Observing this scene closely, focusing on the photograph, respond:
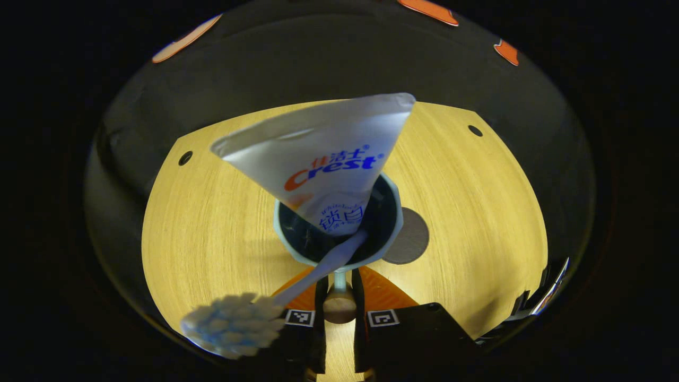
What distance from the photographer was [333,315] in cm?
7.3

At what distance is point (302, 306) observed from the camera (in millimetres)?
71

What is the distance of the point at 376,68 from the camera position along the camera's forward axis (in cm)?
31.7
